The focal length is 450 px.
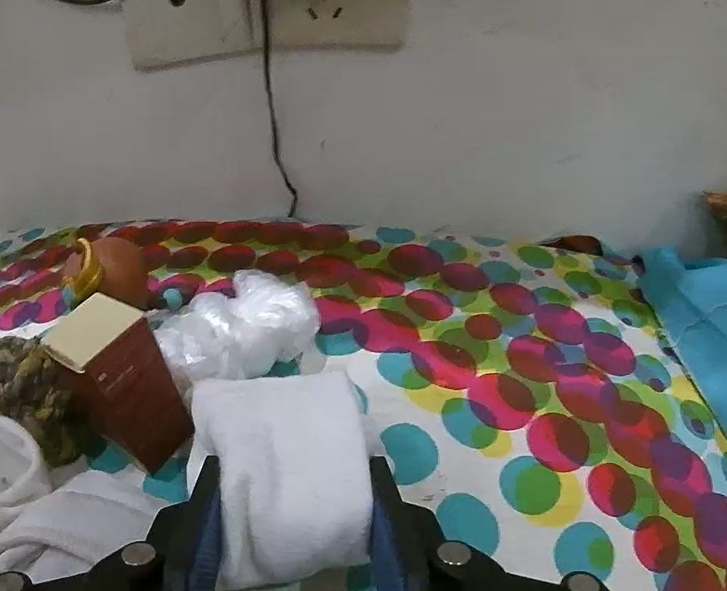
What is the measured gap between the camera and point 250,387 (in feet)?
0.412

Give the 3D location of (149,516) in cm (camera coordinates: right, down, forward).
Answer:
(-5.8, 6.0, 10.1)

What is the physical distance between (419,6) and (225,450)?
0.233 m

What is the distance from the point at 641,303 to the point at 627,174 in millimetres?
81

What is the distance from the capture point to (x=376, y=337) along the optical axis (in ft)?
0.672

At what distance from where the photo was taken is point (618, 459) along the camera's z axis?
151 millimetres

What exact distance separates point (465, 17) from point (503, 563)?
25.2cm

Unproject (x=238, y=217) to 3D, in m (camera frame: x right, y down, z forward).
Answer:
(-0.087, -0.057, 0.305)

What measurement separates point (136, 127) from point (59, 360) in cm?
21.9

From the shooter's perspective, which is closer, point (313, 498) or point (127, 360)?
point (313, 498)

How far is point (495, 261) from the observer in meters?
0.258

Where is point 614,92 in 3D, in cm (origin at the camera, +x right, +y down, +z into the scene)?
(15.2, -12.3, 21.5)

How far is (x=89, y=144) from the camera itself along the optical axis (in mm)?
276

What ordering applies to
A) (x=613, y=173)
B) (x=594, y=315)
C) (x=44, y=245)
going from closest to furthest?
1. (x=594, y=315)
2. (x=613, y=173)
3. (x=44, y=245)

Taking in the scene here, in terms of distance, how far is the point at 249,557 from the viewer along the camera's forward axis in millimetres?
94

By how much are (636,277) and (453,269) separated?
5.05 inches

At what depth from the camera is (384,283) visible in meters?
0.237

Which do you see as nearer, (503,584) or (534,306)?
(503,584)

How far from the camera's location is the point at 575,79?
217 mm

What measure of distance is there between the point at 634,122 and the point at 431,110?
0.128 metres

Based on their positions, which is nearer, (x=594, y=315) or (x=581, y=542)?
(x=581, y=542)

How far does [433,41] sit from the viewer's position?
21.9 centimetres

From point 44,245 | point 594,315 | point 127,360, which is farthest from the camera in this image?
point 44,245
